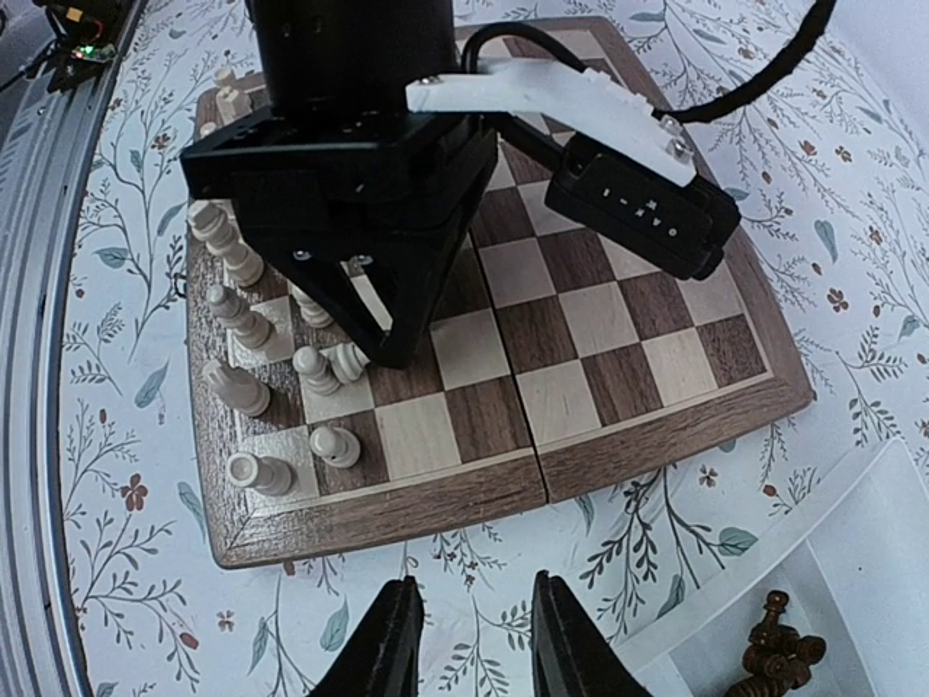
Moving straight along its axis, the tool tip reaches the level of the small cream wooden pawn at column 266, row 475 after 6.9 centimetres.
The gap between the jaw tips and the board at column 572, row 371 is about 12.5 centimetres.
Centering the tool tip on the small cream wooden pawn at column 266, row 475 calls for a sideways translation of 7.4 centimetres to the left.
